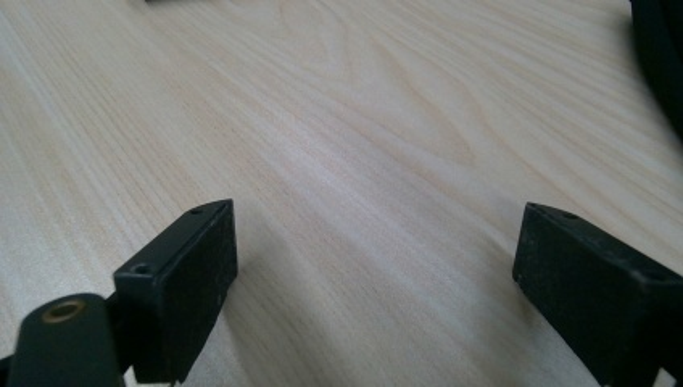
Depth reading at the surface at 550,37? -> 15.3 cm
Now determine: the surface at 232,252 or the surface at 472,110, which is farther from the camera? -> the surface at 472,110
Tell me how far into the scene the surface at 358,271 sits, measured from the camera. -> 10.4 cm
